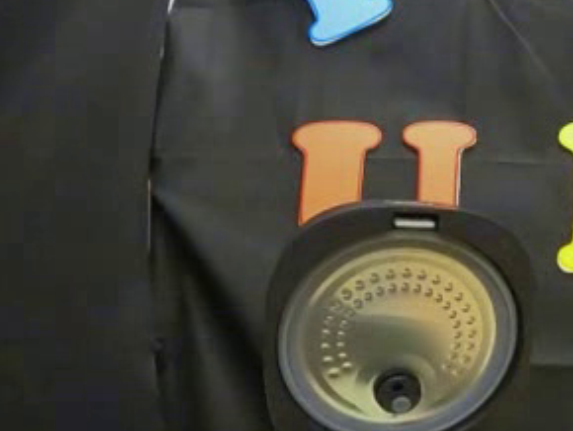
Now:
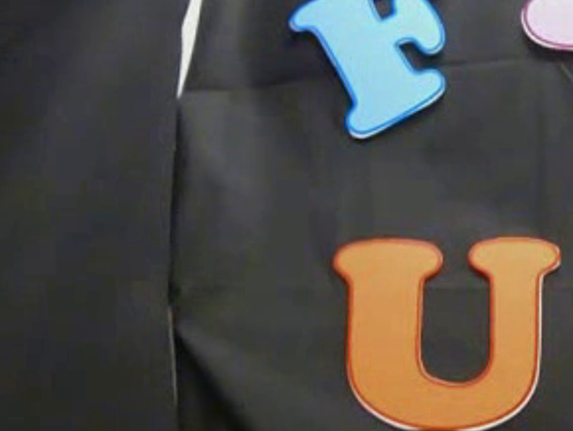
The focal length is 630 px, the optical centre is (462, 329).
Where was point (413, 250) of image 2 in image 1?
[358, 129]
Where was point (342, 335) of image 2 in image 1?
[296, 195]
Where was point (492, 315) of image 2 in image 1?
[419, 180]
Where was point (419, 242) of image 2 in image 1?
[363, 123]
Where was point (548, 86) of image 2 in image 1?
[474, 8]
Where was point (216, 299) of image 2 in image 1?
[191, 172]
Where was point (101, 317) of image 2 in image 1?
[95, 181]
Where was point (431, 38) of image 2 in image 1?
out of view
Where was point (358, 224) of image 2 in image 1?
[313, 109]
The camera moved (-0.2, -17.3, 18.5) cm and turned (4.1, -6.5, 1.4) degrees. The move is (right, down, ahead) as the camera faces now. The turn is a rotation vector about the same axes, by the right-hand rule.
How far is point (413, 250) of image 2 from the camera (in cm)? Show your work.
Same point in image 1: (358, 129)
Lens distortion: too large to triangulate
Estimated depth ≈ 82.1 cm
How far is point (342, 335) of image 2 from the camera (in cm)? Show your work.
Same point in image 1: (296, 195)
Lens distortion: too large to triangulate
Estimated depth ≈ 83.1 cm
